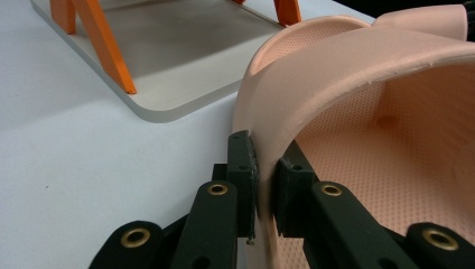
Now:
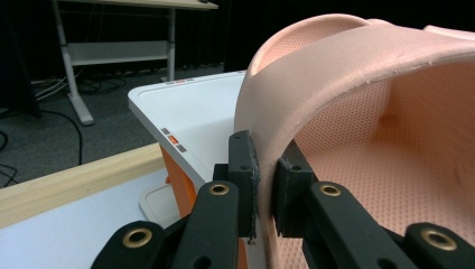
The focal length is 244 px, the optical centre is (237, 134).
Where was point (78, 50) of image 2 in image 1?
out of view
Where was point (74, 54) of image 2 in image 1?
out of view
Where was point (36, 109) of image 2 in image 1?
out of view
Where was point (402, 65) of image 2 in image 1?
moved
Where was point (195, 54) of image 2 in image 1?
out of view
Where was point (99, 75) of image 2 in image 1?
out of view
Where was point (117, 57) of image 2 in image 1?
out of view
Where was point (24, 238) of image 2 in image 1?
out of view
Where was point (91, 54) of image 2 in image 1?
out of view
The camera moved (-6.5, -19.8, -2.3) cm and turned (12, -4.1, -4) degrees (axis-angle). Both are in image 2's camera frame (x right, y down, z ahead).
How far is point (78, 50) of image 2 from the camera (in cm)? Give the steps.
Match in image 1: out of view, so can't triangulate
Depth by eye ≈ 158.8 cm
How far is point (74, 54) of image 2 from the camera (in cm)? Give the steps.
Match in image 1: out of view, so can't triangulate
Depth by eye ≈ 158.1 cm
